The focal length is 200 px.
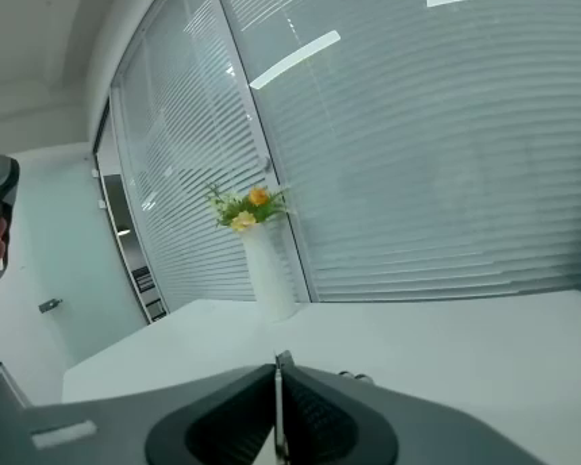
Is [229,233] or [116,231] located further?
[116,231]

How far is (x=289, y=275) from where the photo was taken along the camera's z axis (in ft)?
1.813

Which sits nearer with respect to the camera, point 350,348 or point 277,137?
point 350,348

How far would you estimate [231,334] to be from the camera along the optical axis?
467 mm

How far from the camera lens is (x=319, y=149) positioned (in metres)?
0.454

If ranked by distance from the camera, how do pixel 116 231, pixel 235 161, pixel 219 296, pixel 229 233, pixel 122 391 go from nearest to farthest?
pixel 122 391
pixel 235 161
pixel 229 233
pixel 219 296
pixel 116 231

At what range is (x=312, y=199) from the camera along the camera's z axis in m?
0.491

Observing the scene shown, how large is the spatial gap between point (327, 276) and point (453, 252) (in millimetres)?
292

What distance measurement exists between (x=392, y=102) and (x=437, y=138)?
0.352 ft

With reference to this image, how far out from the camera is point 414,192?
0.372m

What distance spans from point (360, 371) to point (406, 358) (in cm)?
7.5

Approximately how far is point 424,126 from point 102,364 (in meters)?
1.030

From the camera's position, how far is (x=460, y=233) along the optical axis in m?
0.343

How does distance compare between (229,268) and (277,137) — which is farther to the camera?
(229,268)

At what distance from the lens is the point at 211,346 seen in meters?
0.426

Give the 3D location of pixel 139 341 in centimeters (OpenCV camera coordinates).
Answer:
(-51.7, 35.6, 52.6)

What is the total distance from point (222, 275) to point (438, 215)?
0.691 meters

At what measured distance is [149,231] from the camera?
1031 millimetres

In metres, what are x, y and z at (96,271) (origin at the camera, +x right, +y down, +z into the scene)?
(-1.855, 0.295, 1.454)

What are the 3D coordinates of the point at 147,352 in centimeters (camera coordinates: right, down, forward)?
(-41.7, 33.6, 44.6)

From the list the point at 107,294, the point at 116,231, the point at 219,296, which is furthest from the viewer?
the point at 116,231

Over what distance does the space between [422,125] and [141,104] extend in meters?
1.234

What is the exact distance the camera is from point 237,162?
58.4 centimetres
